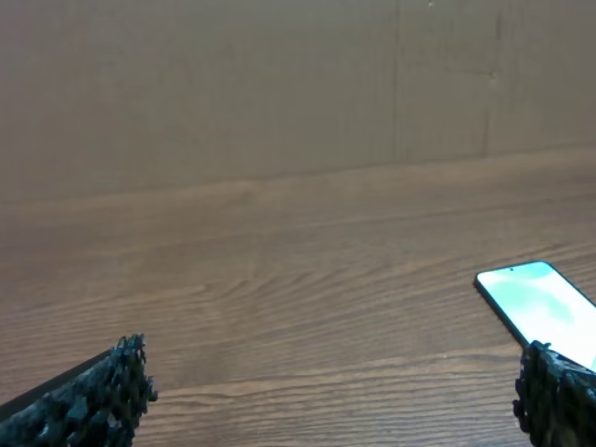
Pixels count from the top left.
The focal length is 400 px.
Prompt: Let me know the depth of the spot at pixel (529, 83).
Response: It's roughly 56.1 cm from the lens.

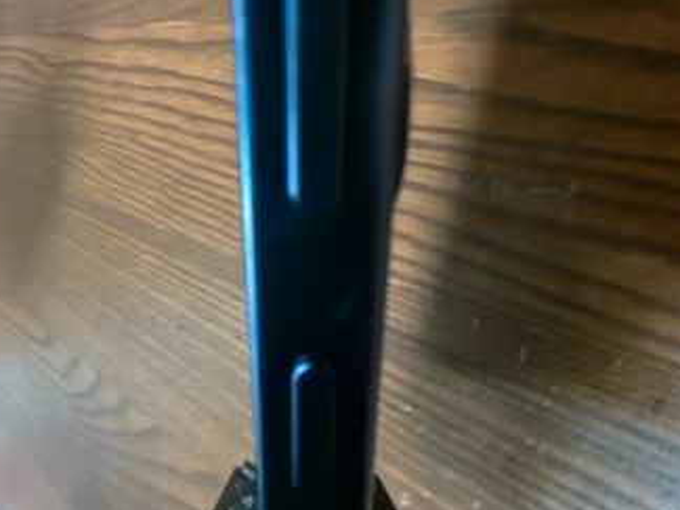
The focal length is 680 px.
Prompt: Let me know the depth of the spot at pixel (129, 221).
Response: It's roughly 27.7 cm from the lens.

